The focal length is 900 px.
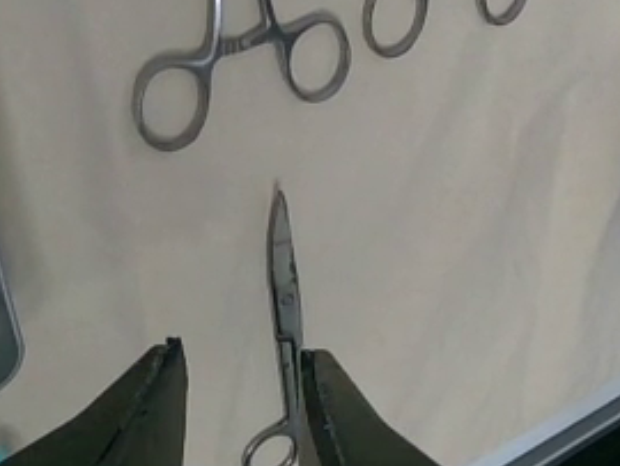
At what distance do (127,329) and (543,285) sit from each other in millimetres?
207

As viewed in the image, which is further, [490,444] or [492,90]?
[490,444]

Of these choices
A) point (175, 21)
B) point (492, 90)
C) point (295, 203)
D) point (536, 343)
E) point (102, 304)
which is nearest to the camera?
point (175, 21)

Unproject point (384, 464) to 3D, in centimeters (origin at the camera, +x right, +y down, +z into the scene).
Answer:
(0.8, 2.4, 9.4)

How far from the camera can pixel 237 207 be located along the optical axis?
11.64 inches

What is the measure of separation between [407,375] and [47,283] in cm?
17.8

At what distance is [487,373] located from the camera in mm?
424

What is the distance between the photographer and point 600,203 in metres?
0.411

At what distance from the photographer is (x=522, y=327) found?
42.3cm

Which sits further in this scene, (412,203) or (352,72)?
(412,203)

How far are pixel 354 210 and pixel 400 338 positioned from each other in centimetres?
7.5

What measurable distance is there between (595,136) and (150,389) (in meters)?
0.310

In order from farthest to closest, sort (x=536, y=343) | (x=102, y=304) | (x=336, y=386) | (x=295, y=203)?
(x=536, y=343)
(x=295, y=203)
(x=102, y=304)
(x=336, y=386)

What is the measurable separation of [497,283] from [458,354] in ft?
0.121

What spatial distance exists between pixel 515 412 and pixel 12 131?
0.306 metres

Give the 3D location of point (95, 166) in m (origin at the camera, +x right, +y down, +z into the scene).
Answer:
(-0.062, -0.019, 0.259)

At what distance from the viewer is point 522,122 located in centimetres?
35.6

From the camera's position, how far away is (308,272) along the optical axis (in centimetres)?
32.8

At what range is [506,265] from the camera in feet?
1.290

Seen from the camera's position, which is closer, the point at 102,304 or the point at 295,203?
the point at 102,304

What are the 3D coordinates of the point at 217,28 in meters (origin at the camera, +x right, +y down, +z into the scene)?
(-0.027, -0.059, 0.260)

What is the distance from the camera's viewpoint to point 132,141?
0.262 metres

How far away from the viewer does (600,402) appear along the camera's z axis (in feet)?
1.650
